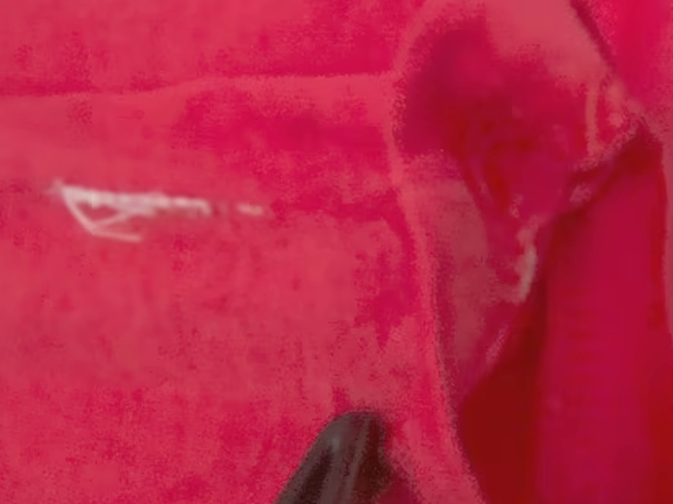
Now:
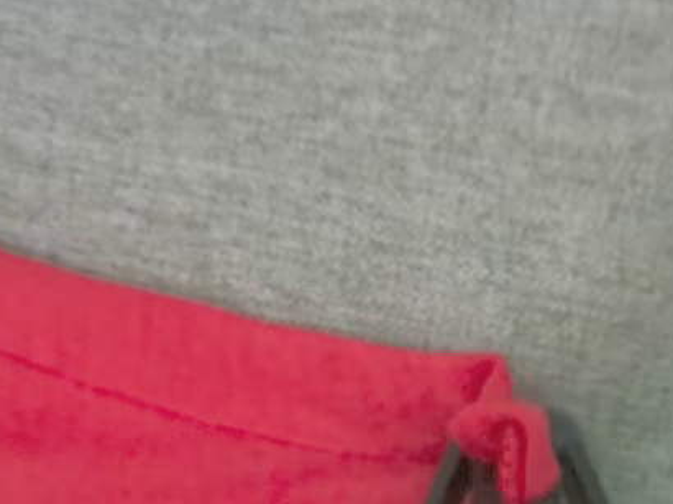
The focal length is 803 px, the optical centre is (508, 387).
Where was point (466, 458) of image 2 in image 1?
moved
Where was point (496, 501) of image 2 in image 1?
moved
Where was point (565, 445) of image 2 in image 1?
moved
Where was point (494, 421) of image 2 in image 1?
moved
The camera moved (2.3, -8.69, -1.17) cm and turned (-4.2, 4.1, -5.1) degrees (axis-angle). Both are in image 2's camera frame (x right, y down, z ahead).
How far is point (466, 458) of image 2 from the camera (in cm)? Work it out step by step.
Match in image 1: it moved, so can't triangulate
Estimated depth ≈ 8.8 cm
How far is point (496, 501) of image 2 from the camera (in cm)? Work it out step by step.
Match in image 1: it moved, so can't triangulate
Estimated depth ≈ 8.3 cm
